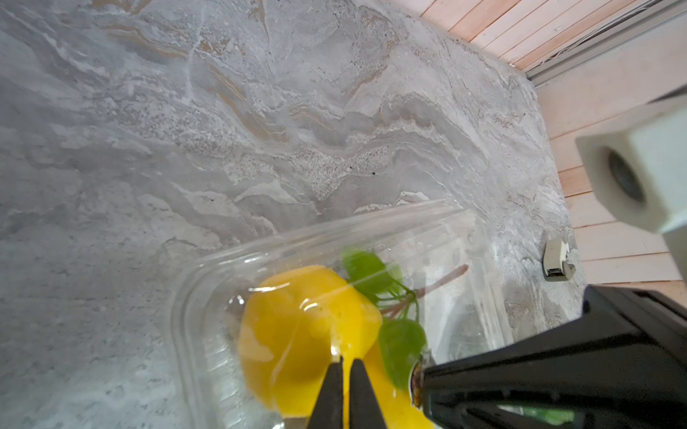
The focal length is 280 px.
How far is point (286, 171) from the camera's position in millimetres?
179

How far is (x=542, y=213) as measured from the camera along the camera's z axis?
0.460m

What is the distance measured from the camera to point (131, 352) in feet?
0.386

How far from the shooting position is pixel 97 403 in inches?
4.29

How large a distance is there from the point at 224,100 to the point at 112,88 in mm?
50

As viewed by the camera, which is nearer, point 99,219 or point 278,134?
point 99,219

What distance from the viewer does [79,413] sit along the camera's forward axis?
4.16 inches

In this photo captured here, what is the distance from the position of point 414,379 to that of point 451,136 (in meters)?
0.263

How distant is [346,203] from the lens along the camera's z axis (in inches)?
8.02

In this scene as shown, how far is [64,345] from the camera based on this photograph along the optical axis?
0.107 meters

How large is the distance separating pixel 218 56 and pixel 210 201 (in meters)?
0.082

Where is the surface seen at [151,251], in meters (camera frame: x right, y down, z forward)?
(-0.086, 0.015, 0.128)

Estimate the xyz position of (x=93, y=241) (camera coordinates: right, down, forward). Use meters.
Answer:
(-0.102, 0.010, 0.117)

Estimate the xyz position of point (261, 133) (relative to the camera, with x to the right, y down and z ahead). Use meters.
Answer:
(-0.050, -0.046, 0.173)

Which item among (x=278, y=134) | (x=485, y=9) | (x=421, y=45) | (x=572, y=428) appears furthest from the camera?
(x=485, y=9)

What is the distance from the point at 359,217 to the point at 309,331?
0.366ft

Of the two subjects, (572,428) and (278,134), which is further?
(278,134)

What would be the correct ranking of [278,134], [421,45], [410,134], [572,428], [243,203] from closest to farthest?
1. [572,428]
2. [243,203]
3. [278,134]
4. [410,134]
5. [421,45]

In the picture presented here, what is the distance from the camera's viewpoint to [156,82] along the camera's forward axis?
143 millimetres

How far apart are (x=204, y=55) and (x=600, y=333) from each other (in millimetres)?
218

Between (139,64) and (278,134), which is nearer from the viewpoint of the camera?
(139,64)

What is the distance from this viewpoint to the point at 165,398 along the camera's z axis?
12.2cm

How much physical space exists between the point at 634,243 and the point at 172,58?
0.785 m
